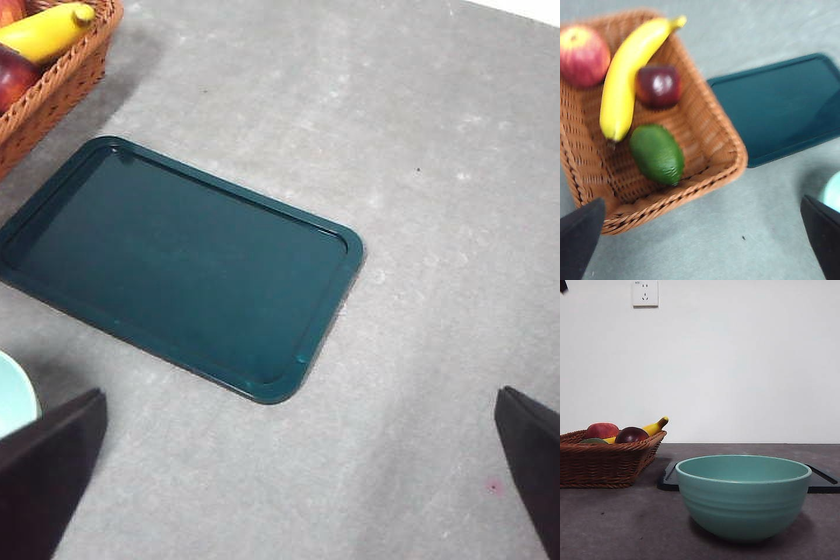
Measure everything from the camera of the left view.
Can u tell how long the dark tray near column 175, row 261 is
(A) 2.3 inches (B) 10.8 inches (C) 5.0 inches
Answer: B
What's the range from the camera to the dark tray near column 175, row 261?
(A) 109.1 inches (B) 30.9 inches (C) 16.4 inches (D) 58.0 inches
Answer: C
